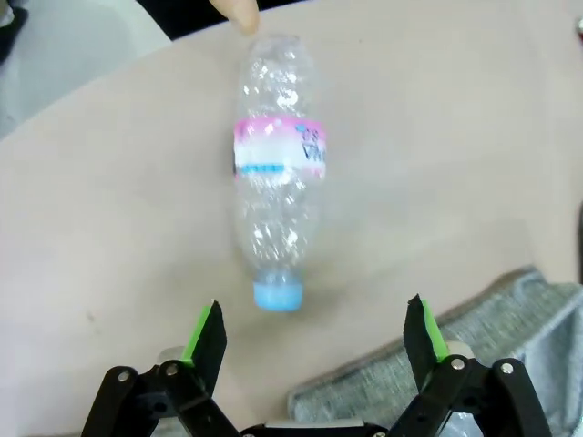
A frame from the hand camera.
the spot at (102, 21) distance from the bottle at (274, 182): 53.8 in
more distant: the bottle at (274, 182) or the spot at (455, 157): the spot at (455, 157)
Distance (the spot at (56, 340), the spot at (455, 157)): 14.6 in
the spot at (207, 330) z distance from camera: 4.8 in
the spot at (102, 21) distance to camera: 39.2 in
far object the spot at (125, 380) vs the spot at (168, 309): the spot at (168, 309)
